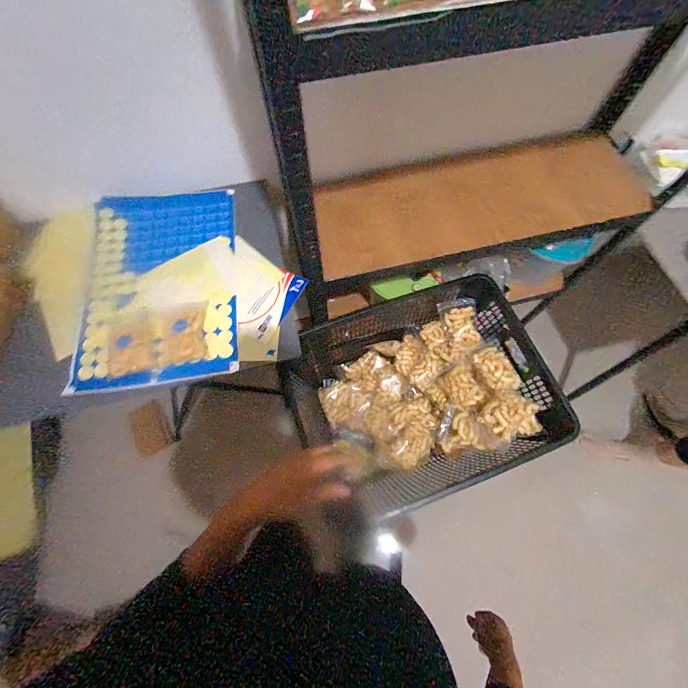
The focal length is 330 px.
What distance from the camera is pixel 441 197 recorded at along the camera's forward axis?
0.870m

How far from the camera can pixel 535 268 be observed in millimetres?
1109

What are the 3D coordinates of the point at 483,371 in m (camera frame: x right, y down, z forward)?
(0.341, 0.068, 0.797)

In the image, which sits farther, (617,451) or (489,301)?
(617,451)

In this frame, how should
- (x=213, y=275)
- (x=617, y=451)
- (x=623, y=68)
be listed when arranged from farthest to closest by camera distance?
(x=617, y=451), (x=623, y=68), (x=213, y=275)

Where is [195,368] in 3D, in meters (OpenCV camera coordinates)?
(-0.285, 0.048, 0.630)

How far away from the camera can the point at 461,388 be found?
2.641 feet

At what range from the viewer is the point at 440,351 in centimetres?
89.2

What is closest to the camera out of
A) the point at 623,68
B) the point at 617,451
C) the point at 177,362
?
the point at 177,362

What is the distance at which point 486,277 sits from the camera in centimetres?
81.9

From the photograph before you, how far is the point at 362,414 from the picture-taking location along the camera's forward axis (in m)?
0.957

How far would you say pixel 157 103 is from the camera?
69.1 centimetres

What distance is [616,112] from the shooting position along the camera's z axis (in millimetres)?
865

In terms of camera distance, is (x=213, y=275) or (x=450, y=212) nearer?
(x=213, y=275)

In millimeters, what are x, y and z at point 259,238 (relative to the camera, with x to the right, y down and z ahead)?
(-207, -259, 803)

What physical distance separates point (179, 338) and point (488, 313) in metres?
0.718

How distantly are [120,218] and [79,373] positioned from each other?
1.244ft

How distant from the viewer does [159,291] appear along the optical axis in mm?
695

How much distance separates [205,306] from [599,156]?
43.33 inches

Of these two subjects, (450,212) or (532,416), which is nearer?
(532,416)

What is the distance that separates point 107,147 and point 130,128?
66 mm

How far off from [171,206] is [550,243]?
3.396 ft

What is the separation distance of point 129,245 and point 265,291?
354 mm
